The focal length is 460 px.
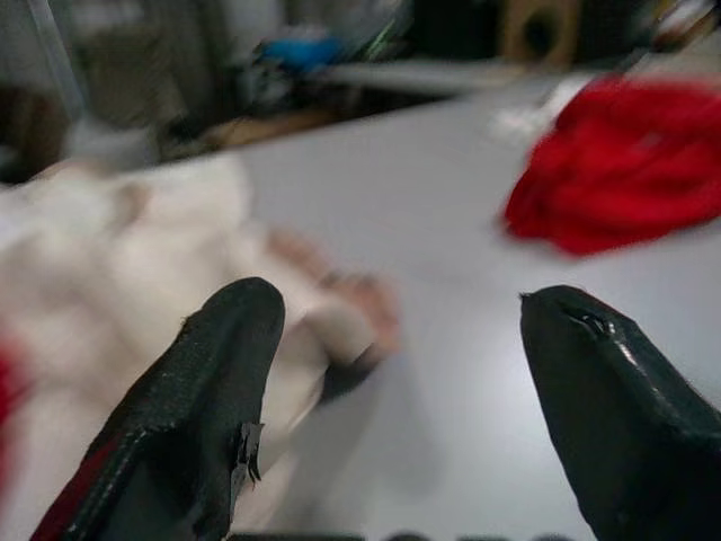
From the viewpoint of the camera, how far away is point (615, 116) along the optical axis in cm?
49.3

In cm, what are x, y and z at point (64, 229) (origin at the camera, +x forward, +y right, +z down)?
(18.0, -11.9, -1.8)

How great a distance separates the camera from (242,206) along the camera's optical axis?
440 mm

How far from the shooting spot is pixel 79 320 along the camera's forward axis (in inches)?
6.34

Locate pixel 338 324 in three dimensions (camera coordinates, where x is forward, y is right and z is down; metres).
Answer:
(0.188, -0.010, 0.021)

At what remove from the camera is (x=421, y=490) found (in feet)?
0.602

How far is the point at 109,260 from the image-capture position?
0.174 meters

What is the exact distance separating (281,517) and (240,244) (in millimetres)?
120

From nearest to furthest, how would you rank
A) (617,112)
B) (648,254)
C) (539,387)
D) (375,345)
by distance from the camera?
(539,387) < (375,345) < (648,254) < (617,112)

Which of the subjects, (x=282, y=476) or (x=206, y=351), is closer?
(x=206, y=351)

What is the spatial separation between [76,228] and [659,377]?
0.661ft

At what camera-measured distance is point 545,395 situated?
0.298 feet

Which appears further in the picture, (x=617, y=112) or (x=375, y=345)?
(x=617, y=112)

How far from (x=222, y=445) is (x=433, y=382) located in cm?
17.7

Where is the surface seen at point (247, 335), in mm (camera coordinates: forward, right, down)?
(80, -20, 11)

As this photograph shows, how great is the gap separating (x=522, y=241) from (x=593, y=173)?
0.137 m

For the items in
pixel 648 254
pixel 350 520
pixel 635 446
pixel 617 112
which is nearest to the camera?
pixel 635 446

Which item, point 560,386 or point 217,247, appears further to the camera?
point 217,247

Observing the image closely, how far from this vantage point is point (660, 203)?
1.226 ft

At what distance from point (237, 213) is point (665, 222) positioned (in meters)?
0.361

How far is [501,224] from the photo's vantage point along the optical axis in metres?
0.385

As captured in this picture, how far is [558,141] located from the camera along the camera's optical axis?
52.0 centimetres

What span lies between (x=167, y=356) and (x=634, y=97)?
1.924 ft
